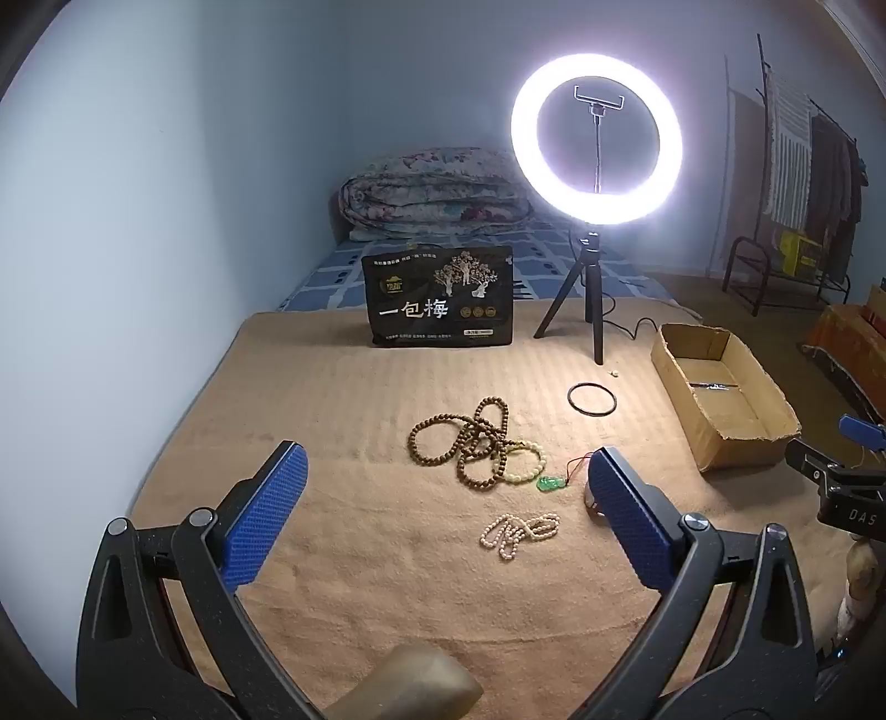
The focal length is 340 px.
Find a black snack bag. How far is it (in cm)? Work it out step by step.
Position in the image: (426, 296)
Edges: (366, 298), (512, 296)
Size in pixels = √((512 − 366)² + (298 − 296)²) = 146 px
Actual size ≈ 23.5 cm
Depth = focal length × actual size ÷ size in pixels = 340 × 23.5 ÷ 146 = 54.7 cm
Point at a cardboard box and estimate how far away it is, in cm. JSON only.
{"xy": [718, 436], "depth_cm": 27.6}
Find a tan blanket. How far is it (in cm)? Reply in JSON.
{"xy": [380, 561], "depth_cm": 26.6}
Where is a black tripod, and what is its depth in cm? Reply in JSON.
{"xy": [588, 258], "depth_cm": 49.0}
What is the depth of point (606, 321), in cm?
61.8
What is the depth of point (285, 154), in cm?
73.7
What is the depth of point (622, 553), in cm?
24.9
